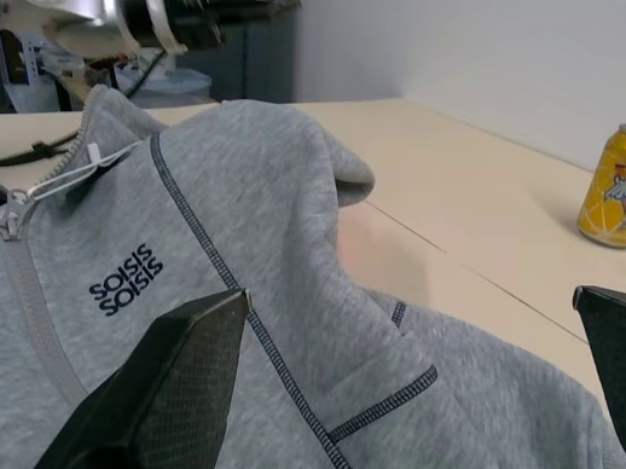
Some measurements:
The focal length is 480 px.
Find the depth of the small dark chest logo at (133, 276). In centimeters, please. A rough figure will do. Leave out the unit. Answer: 25
